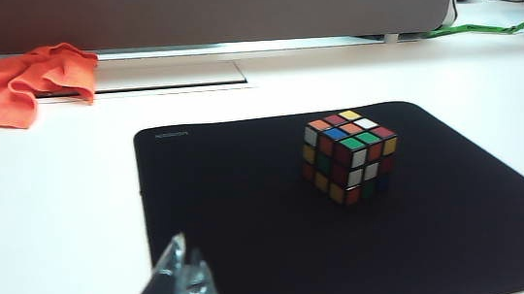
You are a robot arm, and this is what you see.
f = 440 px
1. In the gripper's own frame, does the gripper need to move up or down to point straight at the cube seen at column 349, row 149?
down
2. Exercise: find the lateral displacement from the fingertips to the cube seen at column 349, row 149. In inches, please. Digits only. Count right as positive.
4.3
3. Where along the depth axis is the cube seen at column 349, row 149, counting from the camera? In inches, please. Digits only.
14.2
